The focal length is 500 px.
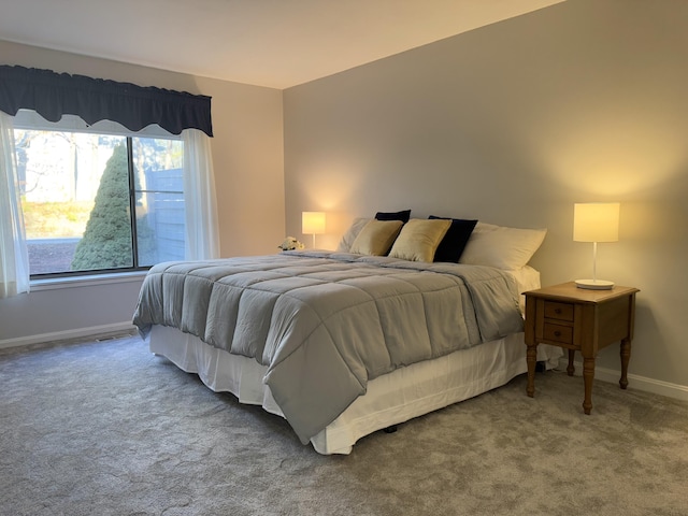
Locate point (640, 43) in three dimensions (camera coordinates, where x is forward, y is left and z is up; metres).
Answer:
(2.96, -1.74, 1.26)

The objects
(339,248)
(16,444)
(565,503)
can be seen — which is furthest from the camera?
(339,248)

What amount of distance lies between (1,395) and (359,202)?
3.22 metres

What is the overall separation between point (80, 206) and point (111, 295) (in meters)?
0.89

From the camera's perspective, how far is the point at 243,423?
8.57 feet

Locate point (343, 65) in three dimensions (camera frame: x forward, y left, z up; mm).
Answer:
(4781, 5, 1831)

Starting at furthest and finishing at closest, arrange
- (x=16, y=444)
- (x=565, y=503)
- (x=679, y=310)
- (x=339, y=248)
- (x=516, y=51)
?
1. (x=339, y=248)
2. (x=516, y=51)
3. (x=679, y=310)
4. (x=16, y=444)
5. (x=565, y=503)

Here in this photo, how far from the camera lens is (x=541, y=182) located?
11.5 ft

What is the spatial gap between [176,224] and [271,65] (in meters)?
1.85

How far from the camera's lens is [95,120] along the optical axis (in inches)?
173

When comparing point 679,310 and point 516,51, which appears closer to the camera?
point 679,310

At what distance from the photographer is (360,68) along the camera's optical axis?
4797mm

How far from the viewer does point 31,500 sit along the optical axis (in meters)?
1.92

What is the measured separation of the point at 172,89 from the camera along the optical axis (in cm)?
491

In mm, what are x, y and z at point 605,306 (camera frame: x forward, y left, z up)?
(2721, -1413, -264)

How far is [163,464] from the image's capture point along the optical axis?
2.18m

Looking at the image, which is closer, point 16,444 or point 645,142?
point 16,444

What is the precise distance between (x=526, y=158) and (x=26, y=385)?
144 inches

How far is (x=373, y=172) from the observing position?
4758mm

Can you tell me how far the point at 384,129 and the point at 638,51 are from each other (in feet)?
7.01

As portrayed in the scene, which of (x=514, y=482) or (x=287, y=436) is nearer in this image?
(x=514, y=482)

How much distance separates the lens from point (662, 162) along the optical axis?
292 cm

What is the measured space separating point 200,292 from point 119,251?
233cm
